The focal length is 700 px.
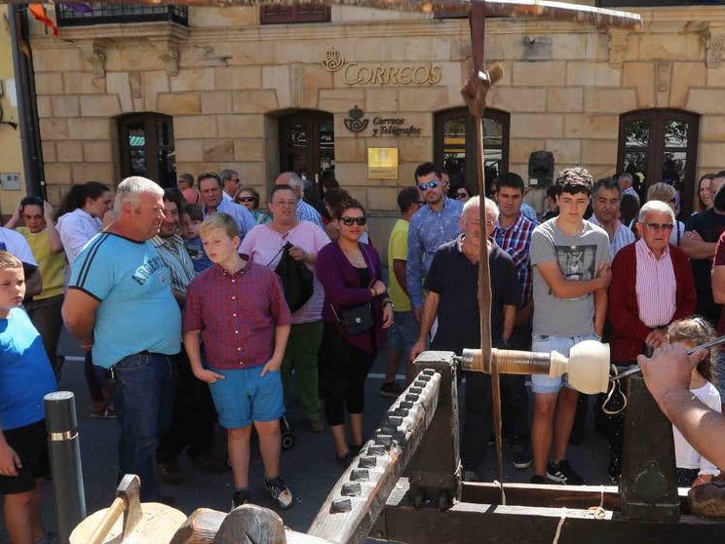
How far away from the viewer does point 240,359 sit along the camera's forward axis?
4.11m

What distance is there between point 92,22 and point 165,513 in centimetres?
1211

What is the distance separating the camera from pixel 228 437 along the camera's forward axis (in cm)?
448

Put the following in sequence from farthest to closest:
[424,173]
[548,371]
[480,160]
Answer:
[424,173], [548,371], [480,160]

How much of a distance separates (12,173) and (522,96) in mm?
9340

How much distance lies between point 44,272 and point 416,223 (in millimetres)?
2983

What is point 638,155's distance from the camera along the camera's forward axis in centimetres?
1052

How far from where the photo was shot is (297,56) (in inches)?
467

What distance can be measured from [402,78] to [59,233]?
6833mm

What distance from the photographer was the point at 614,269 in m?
4.26

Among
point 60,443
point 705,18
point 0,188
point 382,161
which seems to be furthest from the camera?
point 0,188

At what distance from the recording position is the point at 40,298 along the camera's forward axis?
19.1ft

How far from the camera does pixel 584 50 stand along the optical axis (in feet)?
34.0

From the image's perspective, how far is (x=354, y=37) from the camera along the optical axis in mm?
11503

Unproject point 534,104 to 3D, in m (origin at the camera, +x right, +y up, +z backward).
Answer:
(2.70, 2.61, -10.74)

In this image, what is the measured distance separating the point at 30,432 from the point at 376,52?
9.13 m

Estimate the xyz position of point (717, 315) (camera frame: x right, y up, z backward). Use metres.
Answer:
(2.79, -0.34, -5.14)

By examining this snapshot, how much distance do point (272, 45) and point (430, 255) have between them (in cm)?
757

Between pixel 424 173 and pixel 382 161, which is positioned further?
pixel 382 161

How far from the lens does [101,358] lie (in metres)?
3.98

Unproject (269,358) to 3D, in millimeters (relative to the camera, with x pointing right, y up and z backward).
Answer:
(-530, -510, -4209)

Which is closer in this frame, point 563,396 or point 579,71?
point 563,396
